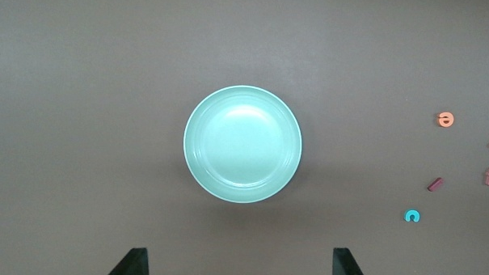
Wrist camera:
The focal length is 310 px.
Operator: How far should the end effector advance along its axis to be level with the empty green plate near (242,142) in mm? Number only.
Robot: 379
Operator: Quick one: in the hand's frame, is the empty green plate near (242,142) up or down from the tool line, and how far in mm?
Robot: 18 up
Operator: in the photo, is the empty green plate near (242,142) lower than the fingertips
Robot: no
